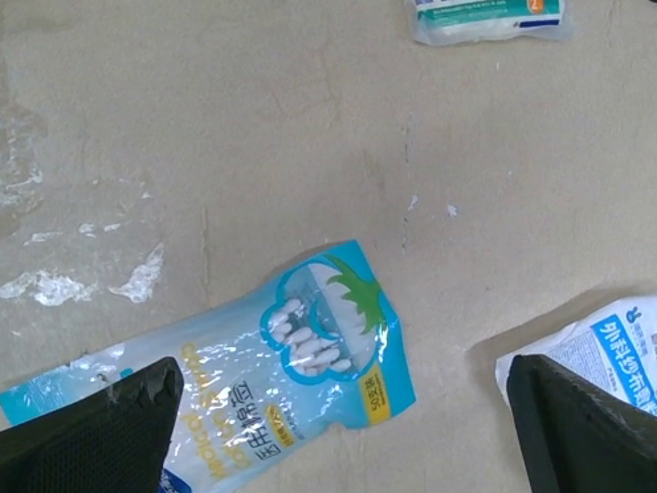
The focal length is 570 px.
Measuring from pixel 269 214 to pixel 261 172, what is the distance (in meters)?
0.020

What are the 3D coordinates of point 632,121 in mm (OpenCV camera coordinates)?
(173, -72, 311)

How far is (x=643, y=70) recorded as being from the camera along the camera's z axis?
0.311 m

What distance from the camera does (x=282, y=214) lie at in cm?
28.1

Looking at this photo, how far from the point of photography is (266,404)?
26.0 centimetres

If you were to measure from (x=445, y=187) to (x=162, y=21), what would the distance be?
0.156m

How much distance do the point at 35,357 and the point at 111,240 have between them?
0.062 meters

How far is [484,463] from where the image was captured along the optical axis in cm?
29.8

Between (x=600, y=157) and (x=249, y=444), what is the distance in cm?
24.0

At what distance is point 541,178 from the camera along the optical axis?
0.302 metres

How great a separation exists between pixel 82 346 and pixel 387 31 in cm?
20.9

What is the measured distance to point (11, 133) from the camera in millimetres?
264

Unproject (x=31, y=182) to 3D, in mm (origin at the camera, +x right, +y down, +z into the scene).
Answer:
(-130, -28, 265)

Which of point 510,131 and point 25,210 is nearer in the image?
point 25,210

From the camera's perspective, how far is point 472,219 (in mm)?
296

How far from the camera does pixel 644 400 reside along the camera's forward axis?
29.3 centimetres

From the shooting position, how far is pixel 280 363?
0.263 meters

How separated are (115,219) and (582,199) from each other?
9.47 inches

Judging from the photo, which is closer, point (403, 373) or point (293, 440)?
point (293, 440)

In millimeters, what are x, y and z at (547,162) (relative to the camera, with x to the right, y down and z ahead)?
(120, -46, 303)
